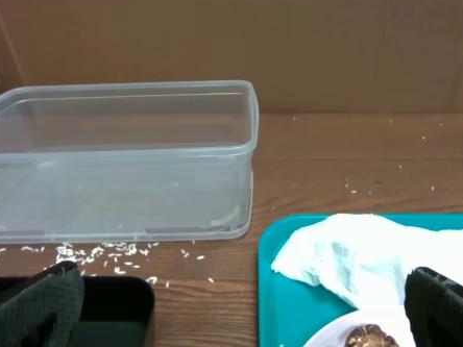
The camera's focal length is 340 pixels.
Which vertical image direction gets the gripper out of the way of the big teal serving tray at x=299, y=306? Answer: Up
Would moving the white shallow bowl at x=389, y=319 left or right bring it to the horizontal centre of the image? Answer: Left
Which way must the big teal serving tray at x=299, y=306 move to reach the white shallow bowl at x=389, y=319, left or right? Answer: Right
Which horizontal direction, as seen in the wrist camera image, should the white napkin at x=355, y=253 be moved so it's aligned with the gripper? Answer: Left
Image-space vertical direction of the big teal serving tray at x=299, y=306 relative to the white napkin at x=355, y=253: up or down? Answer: Down
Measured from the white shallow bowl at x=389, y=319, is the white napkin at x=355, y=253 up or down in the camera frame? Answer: Up
